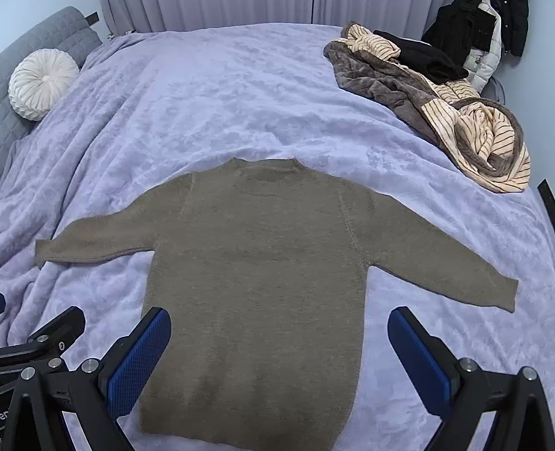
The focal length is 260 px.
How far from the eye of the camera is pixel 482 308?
0.363 metres

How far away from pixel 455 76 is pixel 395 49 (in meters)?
0.252

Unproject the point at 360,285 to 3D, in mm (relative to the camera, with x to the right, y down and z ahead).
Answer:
(138, 100, 407)

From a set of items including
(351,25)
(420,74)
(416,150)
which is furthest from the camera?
(351,25)

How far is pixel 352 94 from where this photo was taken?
0.649 m

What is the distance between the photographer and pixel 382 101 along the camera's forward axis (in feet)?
2.045

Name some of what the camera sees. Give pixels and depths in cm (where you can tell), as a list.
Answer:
- olive-brown knit sweater (260, 277): 42.2 cm
- round white cushion (43, 85)

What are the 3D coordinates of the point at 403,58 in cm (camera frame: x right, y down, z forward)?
(45.9, -61.9, 72.7)

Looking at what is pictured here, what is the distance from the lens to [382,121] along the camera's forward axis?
599 millimetres

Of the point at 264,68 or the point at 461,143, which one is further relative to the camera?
the point at 264,68

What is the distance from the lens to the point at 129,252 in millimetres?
463

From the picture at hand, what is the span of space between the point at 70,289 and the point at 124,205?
238 mm

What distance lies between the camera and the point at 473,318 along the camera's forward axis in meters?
0.357

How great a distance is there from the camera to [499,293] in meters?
0.370

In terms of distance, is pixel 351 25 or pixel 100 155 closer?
pixel 100 155

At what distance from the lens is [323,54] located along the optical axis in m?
0.826

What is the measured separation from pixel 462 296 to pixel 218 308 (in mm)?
440

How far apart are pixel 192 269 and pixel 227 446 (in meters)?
0.307
